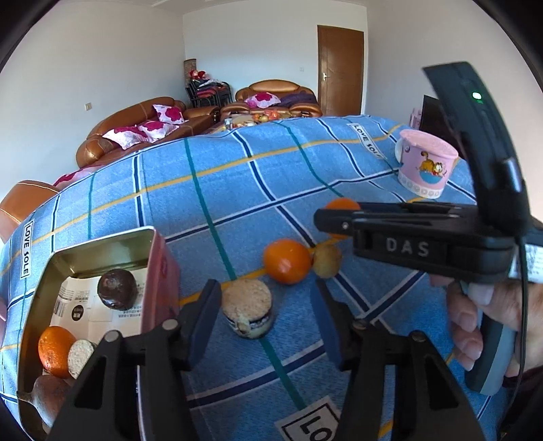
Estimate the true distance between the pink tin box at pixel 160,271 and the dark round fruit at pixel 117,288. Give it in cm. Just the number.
5.2

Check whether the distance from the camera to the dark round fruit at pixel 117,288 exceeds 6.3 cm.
Yes

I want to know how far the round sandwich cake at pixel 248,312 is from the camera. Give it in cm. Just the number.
11.6

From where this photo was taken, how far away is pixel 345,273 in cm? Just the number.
16.5

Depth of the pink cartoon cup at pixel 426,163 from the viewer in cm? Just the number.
21.5

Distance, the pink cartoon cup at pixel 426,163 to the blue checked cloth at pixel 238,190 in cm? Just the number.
26.7

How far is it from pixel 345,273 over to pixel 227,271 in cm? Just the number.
10.1

